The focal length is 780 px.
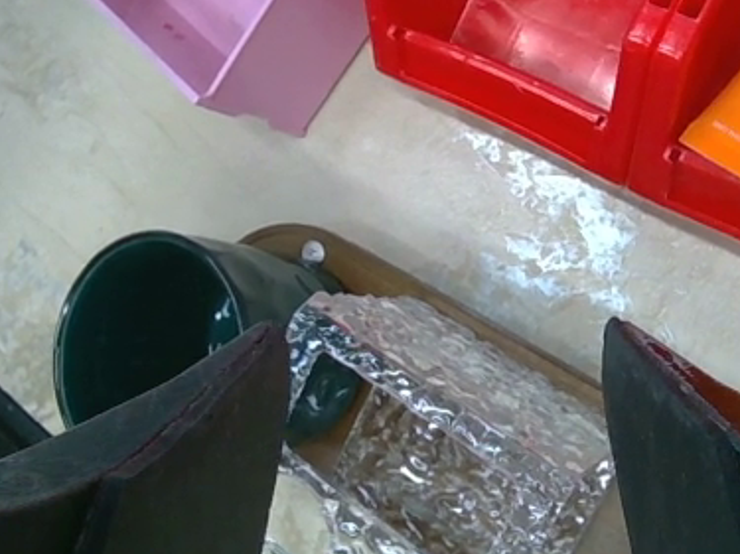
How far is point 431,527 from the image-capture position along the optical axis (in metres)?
0.314

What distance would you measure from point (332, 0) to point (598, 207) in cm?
14.3

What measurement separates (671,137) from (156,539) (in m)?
0.214

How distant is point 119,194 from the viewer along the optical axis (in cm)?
44.5

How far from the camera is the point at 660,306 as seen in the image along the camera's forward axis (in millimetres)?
296

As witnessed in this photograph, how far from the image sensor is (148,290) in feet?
1.040

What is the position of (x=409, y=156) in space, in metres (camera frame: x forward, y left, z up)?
(0.355, -0.018, 0.055)

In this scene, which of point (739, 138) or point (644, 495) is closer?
point (644, 495)

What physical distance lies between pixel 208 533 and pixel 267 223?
29.5 cm

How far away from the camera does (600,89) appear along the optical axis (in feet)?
1.010

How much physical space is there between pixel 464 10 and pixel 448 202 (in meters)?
0.086

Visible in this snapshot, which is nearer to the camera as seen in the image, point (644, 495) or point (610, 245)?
point (644, 495)

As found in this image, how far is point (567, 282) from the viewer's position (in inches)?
12.41

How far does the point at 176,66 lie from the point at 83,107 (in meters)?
0.151

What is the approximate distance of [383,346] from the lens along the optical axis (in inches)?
9.42

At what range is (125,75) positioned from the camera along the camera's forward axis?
44.8cm

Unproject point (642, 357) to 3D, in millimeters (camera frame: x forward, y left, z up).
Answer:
(117, -42, -13)

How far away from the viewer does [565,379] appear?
0.940 ft

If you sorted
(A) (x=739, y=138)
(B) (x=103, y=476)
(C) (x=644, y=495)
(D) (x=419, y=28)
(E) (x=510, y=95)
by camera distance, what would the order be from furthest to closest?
(D) (x=419, y=28), (E) (x=510, y=95), (A) (x=739, y=138), (C) (x=644, y=495), (B) (x=103, y=476)

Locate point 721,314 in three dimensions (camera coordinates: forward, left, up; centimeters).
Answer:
(28.4, -13.4, -1.4)

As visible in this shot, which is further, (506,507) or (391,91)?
(391,91)

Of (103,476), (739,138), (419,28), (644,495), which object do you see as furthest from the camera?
(419,28)

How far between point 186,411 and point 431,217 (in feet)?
0.841
